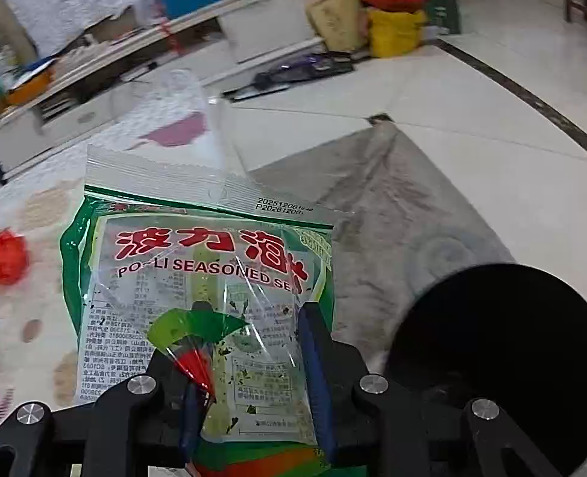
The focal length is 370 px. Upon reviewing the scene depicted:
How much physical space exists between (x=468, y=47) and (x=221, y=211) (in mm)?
1927

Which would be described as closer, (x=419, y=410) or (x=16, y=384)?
(x=419, y=410)

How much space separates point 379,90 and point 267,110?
48.7 cm

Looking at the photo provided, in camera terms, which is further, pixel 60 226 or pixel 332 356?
pixel 60 226

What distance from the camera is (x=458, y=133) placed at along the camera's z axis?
110.0 cm

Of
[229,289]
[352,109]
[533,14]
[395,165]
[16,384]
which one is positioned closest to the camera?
[229,289]

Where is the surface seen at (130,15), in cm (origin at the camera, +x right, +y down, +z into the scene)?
(-79.4, -112.5, 149.9)

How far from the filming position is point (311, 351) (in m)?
0.10

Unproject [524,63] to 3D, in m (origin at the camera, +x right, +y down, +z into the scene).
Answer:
(1.091, -0.769, 1.329)

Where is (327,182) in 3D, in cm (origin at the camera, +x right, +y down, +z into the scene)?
(10.2, -16.4, 108.9)

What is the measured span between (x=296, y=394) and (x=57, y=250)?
1.132 feet

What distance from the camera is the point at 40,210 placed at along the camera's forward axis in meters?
0.42

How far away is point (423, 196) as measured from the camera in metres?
0.95

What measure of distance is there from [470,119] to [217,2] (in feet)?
3.87

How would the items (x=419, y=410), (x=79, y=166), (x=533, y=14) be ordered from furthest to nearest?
(x=533, y=14), (x=79, y=166), (x=419, y=410)

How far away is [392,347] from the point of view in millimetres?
276

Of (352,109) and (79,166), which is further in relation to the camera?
(352,109)

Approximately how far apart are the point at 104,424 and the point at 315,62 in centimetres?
177.4

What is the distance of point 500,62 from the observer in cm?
137.8

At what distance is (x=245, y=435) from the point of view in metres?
0.09

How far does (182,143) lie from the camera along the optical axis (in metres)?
0.42

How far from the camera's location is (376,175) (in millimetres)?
1060

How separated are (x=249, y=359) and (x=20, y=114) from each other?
81.25 inches
